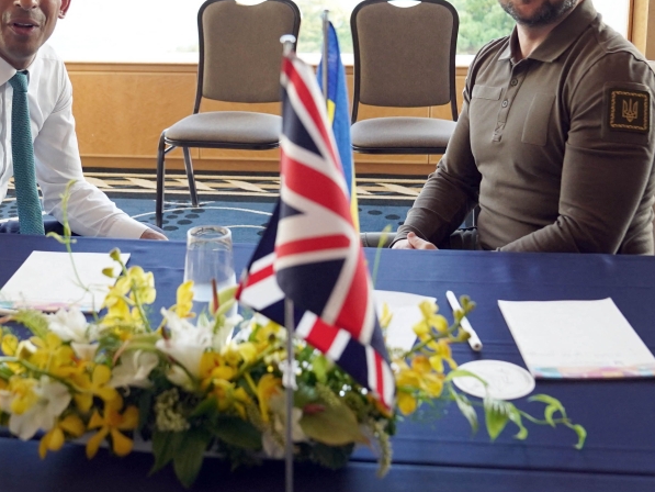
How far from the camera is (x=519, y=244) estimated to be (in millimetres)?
2132

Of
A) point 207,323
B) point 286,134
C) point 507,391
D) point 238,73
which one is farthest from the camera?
point 238,73

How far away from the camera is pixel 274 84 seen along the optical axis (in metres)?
4.28

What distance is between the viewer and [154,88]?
16.7ft

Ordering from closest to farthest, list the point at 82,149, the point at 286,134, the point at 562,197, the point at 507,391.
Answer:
the point at 286,134, the point at 507,391, the point at 562,197, the point at 82,149

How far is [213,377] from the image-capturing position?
0.94 meters

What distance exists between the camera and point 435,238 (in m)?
2.42

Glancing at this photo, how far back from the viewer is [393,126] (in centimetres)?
397

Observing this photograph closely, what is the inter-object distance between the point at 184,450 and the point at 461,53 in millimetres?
4757

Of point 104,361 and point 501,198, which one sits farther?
point 501,198

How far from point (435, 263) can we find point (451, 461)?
2.18 ft

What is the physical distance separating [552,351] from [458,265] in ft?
1.25

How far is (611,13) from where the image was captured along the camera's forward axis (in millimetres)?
4561

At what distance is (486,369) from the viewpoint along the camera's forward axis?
1.28 metres

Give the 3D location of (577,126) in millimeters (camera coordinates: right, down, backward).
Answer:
(534, -255, -2061)

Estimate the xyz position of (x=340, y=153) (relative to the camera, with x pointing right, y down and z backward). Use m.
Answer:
(0.01, -0.09, -0.92)

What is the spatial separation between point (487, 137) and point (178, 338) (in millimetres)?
1478

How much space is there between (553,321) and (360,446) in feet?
1.68

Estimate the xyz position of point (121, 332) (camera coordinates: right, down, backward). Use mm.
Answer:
(-215, 90, -978)

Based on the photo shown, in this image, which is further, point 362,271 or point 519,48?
point 519,48

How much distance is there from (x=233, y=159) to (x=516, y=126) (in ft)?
10.5

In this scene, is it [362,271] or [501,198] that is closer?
[362,271]

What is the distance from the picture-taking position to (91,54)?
5.45 m
